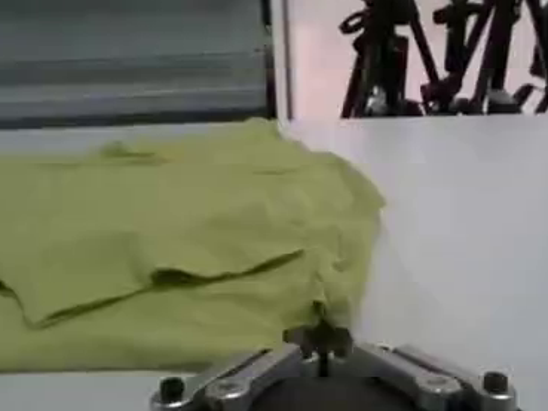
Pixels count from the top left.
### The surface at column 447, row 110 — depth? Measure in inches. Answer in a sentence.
I'd say 42.6 inches.

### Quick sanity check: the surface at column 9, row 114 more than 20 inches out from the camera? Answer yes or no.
Yes.

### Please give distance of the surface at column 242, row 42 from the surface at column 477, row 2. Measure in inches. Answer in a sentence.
I get 22.3 inches.

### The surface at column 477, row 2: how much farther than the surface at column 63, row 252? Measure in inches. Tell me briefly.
Looks like 29.6 inches.

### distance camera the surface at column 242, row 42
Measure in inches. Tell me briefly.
About 49.7 inches from the camera.

